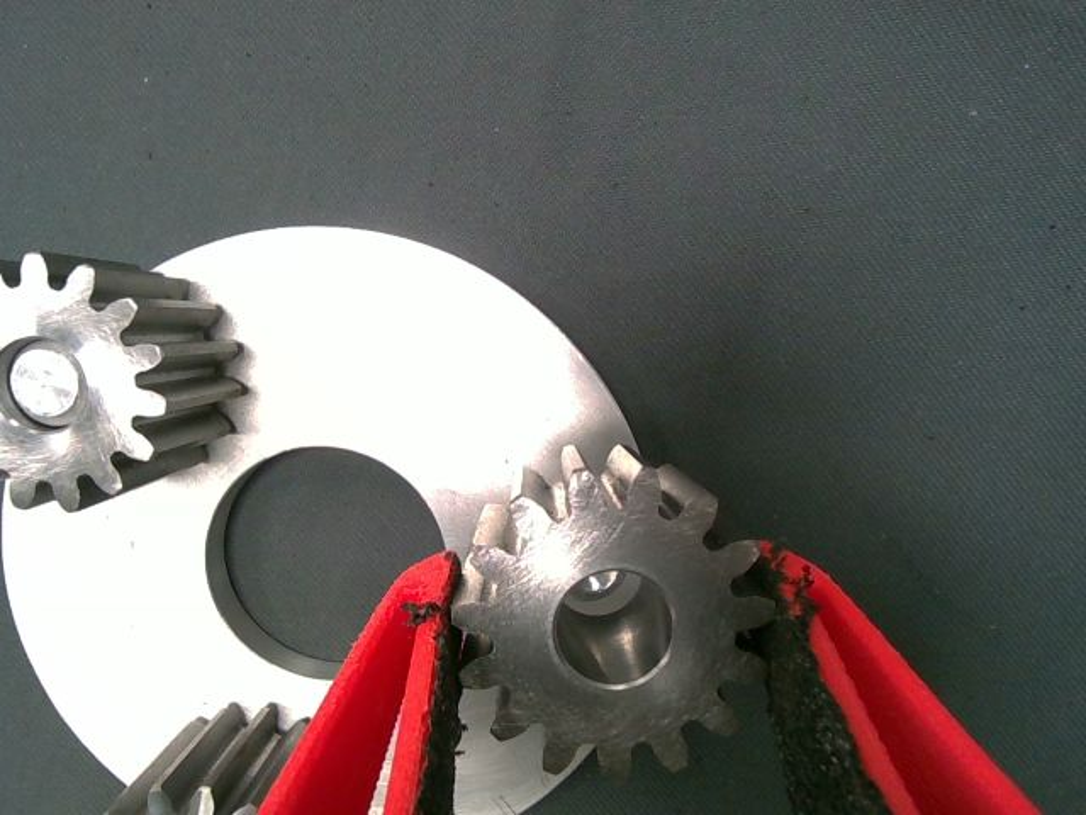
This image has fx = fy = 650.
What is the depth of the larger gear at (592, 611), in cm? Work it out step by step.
Physical size ~ 4.0 cm
Endpoints: (463, 568), (758, 667)
Apparent size = sqrt((758 - 463)**2 + (667 - 568)**2) = 311 px
Distance from the camera = focal length * physical size / apparent size = 650 * 4.0 / 311 = 8.4 cm
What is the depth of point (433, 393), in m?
0.132
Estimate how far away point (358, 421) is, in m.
0.133
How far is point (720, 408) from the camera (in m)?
0.139
